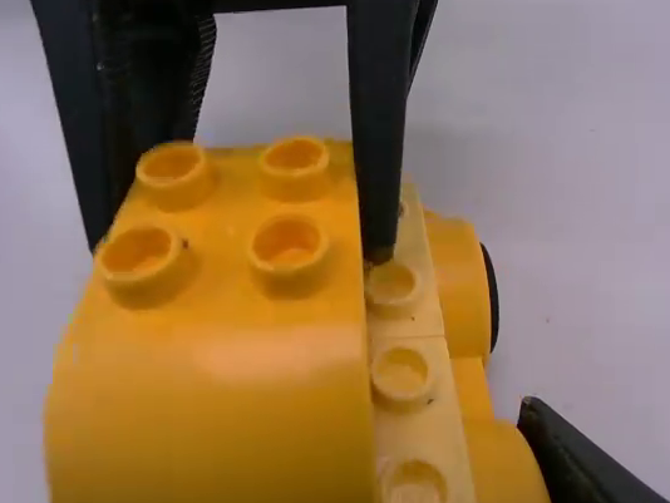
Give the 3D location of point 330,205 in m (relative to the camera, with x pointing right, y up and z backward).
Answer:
(-0.001, 0.006, -0.063)

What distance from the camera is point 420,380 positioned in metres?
0.068

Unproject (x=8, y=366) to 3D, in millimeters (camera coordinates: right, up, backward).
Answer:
(-82, -29, -126)

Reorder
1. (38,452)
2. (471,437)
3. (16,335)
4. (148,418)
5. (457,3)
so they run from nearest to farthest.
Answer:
1. (148,418)
2. (471,437)
3. (38,452)
4. (16,335)
5. (457,3)

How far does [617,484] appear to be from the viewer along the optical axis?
62 mm

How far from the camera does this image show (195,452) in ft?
0.154

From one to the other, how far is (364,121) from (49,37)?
0.044 meters

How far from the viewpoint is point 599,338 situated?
118mm

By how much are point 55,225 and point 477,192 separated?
5.26 inches

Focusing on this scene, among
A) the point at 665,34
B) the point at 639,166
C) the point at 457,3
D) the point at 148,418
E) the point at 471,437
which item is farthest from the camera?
the point at 457,3

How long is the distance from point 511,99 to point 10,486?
0.190 metres

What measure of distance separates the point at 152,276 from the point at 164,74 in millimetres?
61

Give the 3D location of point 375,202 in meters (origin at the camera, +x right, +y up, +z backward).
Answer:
(0.006, 0.007, -0.071)

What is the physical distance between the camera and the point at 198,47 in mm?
110

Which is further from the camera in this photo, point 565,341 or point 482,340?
point 565,341

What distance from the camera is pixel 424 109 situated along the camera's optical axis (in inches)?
7.25

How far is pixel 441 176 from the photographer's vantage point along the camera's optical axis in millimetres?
160

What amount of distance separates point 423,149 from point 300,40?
9.5 cm

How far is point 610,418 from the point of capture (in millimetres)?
105

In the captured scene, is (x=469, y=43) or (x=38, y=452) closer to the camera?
(x=38, y=452)

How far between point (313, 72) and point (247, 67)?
0.029 m

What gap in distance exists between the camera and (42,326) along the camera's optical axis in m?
0.133

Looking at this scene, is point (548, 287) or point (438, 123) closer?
point (548, 287)
